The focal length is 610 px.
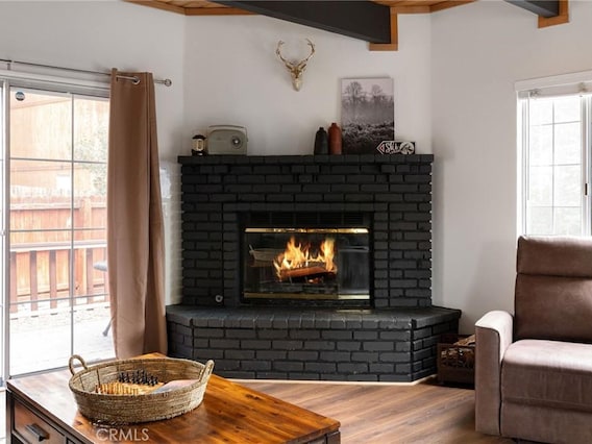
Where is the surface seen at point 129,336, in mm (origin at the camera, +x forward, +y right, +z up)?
(4017, -1102, -756)

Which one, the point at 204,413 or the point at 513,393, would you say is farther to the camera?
the point at 513,393

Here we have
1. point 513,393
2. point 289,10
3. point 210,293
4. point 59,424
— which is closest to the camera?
point 59,424

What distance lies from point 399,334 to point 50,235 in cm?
232

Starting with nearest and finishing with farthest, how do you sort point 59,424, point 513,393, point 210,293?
1. point 59,424
2. point 513,393
3. point 210,293

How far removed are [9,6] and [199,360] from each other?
2.46 m

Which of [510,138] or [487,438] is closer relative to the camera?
[487,438]

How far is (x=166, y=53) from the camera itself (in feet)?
14.2

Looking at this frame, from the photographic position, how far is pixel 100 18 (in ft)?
13.2

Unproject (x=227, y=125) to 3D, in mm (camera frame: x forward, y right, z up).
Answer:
(4288, -483, 682)

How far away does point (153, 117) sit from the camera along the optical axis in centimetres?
408

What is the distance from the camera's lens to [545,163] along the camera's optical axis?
3910mm

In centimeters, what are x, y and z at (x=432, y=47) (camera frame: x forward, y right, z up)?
(432, 97, 125)

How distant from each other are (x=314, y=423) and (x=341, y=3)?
2897 millimetres

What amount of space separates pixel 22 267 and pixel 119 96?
1.25 metres

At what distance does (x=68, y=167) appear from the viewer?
3.96 meters

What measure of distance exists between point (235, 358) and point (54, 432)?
6.28 feet

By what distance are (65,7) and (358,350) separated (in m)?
2.87

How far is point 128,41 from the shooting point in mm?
4151

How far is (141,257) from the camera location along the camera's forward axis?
4029 millimetres

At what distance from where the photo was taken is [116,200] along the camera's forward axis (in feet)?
13.0

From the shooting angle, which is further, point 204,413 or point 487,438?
point 487,438

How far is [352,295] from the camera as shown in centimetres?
429
